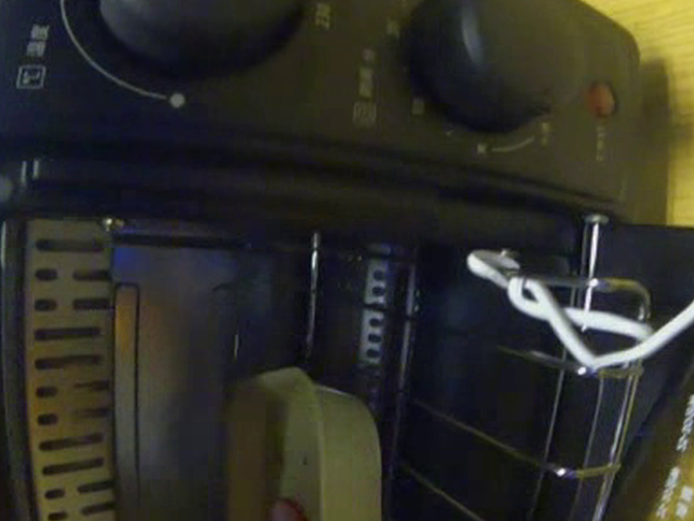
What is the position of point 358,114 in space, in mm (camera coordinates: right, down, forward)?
(2, -32, 107)

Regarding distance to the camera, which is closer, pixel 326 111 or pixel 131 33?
pixel 131 33

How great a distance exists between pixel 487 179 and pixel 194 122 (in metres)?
0.063

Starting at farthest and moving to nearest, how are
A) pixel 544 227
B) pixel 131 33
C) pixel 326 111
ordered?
1. pixel 544 227
2. pixel 326 111
3. pixel 131 33

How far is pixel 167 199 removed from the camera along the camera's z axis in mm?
101

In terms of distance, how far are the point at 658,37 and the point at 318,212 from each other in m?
0.134

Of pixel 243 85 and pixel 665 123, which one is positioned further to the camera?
pixel 665 123

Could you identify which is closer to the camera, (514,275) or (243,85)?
(243,85)

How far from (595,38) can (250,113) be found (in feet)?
0.323

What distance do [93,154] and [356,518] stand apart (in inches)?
4.34

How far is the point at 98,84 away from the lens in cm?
8.7

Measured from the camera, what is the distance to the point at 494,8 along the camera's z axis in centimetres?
10.5

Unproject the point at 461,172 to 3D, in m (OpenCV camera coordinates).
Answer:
(0.024, -0.021, 0.119)

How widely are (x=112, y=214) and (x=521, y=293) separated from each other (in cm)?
8.7

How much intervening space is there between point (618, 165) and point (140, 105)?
0.116m

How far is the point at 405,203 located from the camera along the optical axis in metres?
0.118

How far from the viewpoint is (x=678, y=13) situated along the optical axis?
0.477ft

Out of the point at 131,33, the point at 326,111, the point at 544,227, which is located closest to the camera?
the point at 131,33

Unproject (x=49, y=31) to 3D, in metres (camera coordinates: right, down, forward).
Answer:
(-0.049, -0.046, 0.082)

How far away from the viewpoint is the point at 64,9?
83mm

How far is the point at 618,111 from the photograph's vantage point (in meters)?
0.138

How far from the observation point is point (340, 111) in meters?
0.106

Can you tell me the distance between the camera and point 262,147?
10.1cm
